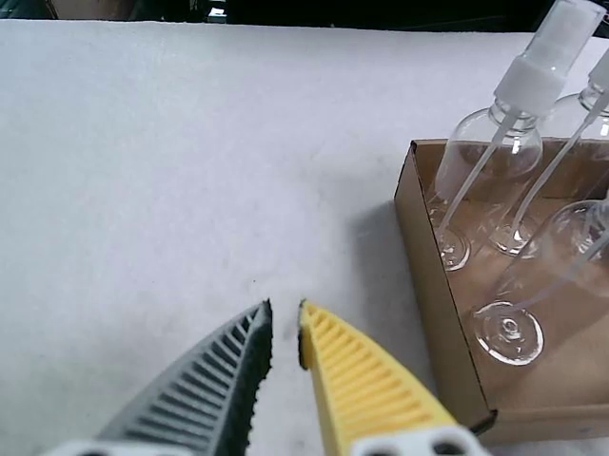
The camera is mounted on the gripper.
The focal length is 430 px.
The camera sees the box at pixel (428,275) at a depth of 23 cm.
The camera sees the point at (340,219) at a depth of 29 cm.
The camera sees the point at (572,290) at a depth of 20 cm.
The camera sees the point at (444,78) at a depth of 38 cm.
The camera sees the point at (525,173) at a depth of 20 cm.
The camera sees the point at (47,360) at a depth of 22 cm.
